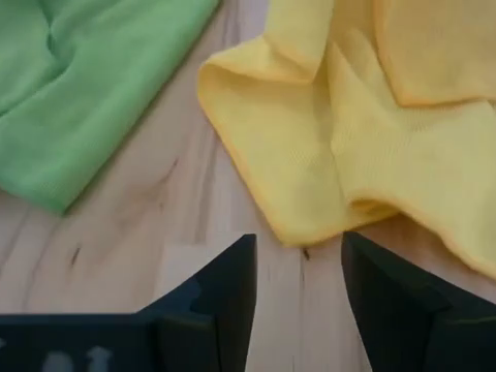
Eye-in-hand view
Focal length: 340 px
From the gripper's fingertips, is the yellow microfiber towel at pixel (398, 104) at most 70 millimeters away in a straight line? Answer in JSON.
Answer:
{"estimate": false}
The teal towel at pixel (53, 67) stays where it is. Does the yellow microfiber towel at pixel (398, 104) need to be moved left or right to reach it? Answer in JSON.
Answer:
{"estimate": "left"}
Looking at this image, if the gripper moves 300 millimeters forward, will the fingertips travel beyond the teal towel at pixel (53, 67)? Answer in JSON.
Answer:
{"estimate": true}
